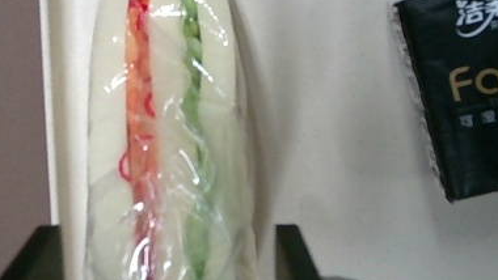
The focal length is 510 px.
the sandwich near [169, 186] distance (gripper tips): 17 millimeters.
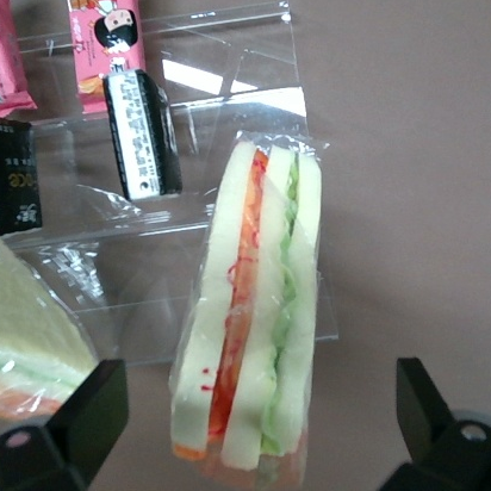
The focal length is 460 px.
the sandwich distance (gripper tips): 26 millimeters.
